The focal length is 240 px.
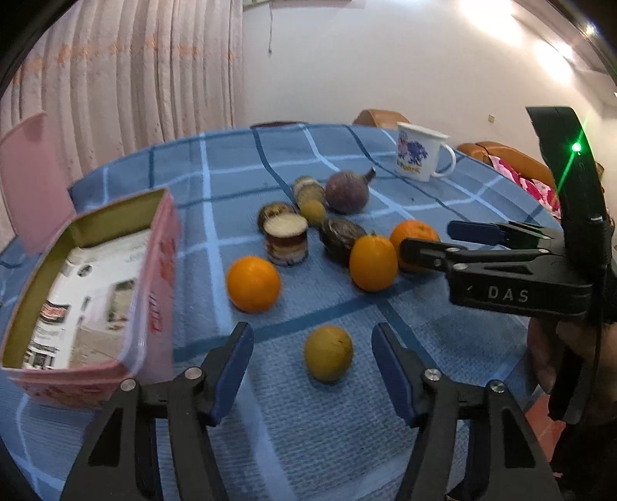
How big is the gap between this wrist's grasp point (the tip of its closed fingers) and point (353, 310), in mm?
38

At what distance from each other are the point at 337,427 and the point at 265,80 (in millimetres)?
2780

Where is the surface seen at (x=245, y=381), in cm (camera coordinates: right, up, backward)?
(-3.5, -6.2, -11.4)

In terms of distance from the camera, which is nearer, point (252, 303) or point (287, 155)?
point (252, 303)

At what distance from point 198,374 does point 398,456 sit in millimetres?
100

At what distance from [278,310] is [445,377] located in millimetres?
110

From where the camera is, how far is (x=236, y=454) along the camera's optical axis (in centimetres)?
8.2

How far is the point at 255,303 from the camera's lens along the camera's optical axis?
5.40 inches

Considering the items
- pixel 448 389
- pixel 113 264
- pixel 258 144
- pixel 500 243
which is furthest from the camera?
pixel 258 144

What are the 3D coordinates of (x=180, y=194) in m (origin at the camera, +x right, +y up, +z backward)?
(-0.188, 0.103, -0.293)

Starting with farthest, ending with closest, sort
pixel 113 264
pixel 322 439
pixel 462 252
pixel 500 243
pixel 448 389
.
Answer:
pixel 113 264 → pixel 500 243 → pixel 462 252 → pixel 322 439 → pixel 448 389

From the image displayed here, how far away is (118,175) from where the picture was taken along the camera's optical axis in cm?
30.6

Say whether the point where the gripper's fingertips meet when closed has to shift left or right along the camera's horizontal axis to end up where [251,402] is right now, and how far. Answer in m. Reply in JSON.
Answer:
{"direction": "left", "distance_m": 0.030}

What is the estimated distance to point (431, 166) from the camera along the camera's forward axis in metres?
0.36

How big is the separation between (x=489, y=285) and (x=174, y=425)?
13.4 centimetres

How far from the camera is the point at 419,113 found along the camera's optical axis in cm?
198.3

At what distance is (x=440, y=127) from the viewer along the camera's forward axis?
6.633ft

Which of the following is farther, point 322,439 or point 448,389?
point 322,439

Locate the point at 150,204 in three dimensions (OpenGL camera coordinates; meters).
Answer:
(-0.171, 0.065, -0.205)

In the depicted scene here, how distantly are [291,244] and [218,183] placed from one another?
0.687 feet

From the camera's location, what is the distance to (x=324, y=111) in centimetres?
214.5

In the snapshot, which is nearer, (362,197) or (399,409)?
(399,409)

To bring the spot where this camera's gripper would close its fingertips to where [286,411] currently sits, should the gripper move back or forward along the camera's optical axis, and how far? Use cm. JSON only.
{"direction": "back", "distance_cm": 2.8}

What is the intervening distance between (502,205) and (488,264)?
13.02 inches

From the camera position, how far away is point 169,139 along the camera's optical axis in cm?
115.3

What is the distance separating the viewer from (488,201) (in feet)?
1.04

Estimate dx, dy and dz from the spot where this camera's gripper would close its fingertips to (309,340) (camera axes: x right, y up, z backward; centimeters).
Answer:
(-0.1, -0.4, 1.3)
